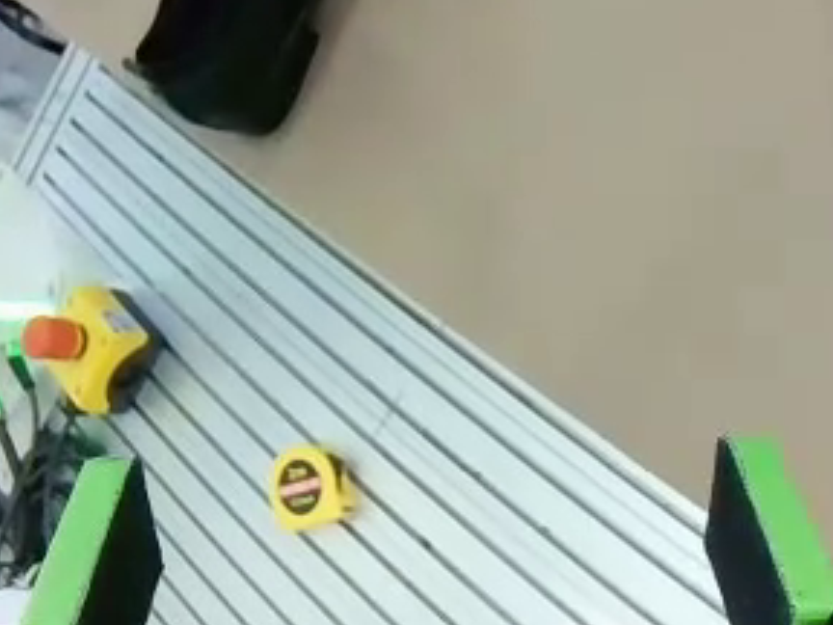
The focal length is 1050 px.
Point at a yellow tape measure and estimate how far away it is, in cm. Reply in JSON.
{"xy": [308, 484], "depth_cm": 71.0}
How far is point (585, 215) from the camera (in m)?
0.510
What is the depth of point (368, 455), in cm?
71.2
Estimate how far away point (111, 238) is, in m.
0.907
